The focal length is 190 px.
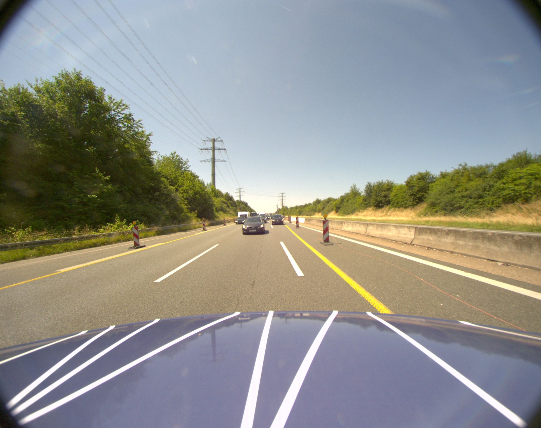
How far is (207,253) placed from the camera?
344 inches

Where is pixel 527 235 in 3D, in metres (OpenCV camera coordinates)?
(19.48, 1.47, 14.48)

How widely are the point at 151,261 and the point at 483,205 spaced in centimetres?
3678

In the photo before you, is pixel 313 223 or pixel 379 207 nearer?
pixel 313 223

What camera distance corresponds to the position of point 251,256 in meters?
7.73

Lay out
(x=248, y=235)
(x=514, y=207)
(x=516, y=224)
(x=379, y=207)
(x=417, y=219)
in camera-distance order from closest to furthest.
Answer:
(x=248, y=235), (x=516, y=224), (x=514, y=207), (x=417, y=219), (x=379, y=207)

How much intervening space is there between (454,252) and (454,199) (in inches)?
1206

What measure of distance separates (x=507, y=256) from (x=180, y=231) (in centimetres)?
2431

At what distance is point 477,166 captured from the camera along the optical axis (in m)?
29.3

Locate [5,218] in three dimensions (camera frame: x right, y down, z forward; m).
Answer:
(-15.26, 0.15, 10.90)

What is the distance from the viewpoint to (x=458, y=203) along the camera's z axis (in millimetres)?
27182

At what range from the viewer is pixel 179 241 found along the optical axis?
13.7 meters

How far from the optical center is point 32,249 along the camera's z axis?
29.5ft

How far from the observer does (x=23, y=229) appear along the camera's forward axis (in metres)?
11.5

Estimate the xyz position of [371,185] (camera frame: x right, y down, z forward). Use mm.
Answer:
(30430, -9426, 58079)

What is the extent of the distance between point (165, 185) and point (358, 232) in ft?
85.4

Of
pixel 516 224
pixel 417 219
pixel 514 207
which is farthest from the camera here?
pixel 417 219

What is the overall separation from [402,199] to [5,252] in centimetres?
5341

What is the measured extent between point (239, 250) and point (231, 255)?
124cm

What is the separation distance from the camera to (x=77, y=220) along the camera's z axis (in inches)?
576

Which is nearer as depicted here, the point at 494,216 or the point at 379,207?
the point at 494,216

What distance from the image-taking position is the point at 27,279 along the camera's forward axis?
19.2 ft

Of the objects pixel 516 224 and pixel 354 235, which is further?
pixel 516 224
